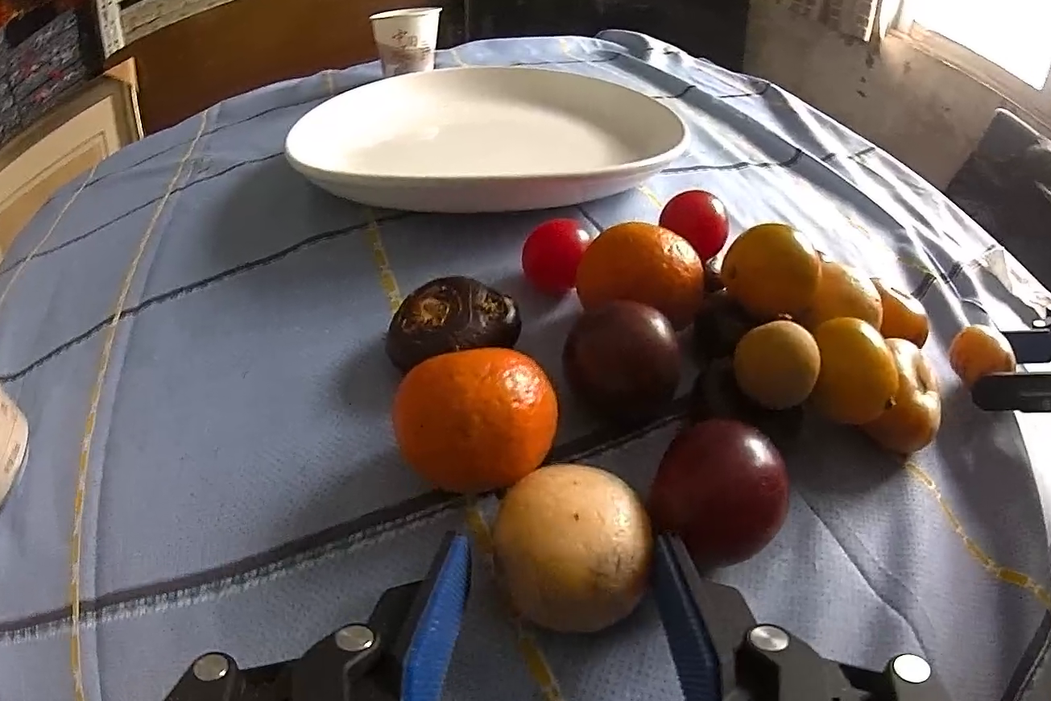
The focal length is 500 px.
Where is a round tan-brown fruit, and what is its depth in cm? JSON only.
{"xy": [573, 530], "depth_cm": 11.3}
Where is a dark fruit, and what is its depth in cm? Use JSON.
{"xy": [448, 315], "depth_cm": 16.7}
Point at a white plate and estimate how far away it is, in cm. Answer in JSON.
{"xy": [466, 137], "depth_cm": 30.3}
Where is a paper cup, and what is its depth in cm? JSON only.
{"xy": [403, 31], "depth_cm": 36.2}
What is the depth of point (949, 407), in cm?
18.7
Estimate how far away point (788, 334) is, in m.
0.136
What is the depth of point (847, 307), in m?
0.166
